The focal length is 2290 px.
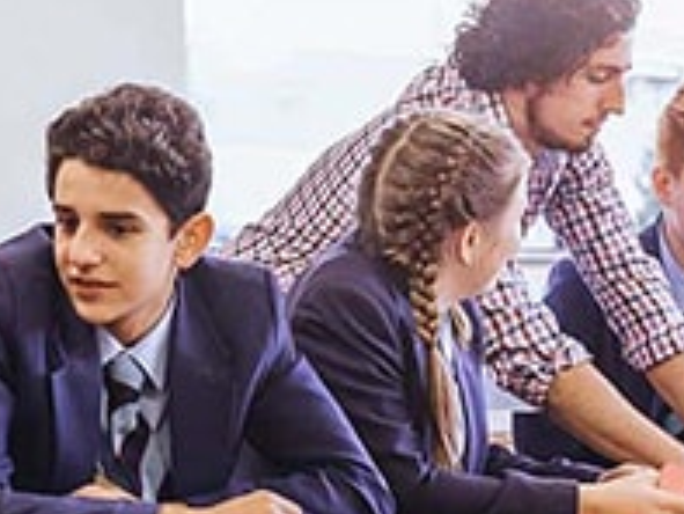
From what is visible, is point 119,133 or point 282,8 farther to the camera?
point 282,8

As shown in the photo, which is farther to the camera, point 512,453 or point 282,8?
point 282,8

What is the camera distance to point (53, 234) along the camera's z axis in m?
2.33

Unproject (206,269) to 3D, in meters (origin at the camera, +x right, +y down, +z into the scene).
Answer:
(-0.14, 0.01, 2.41)

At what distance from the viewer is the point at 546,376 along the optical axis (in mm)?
2971

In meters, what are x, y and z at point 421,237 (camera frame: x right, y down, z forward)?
(0.09, -0.02, 2.57)

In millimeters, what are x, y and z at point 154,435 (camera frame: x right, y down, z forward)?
(-191, 183, 2330)

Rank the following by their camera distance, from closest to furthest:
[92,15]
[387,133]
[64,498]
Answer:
[64,498], [387,133], [92,15]

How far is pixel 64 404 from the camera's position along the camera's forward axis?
223cm

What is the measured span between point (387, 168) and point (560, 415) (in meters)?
0.54

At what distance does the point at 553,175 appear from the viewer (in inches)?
126

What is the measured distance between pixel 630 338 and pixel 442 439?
2.09 feet

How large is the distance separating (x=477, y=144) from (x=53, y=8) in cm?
125

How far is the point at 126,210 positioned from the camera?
2267 millimetres

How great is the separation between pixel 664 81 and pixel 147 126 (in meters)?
2.77

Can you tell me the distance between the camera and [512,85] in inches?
121

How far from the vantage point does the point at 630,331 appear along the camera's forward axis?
10.3ft

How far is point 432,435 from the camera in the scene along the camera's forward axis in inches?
102

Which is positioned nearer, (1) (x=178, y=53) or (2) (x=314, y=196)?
(2) (x=314, y=196)

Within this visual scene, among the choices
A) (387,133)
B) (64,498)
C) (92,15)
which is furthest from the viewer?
(92,15)

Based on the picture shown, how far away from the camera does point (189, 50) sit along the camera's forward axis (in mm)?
4076

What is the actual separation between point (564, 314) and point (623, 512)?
2.65ft

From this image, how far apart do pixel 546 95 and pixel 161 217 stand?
36.5 inches
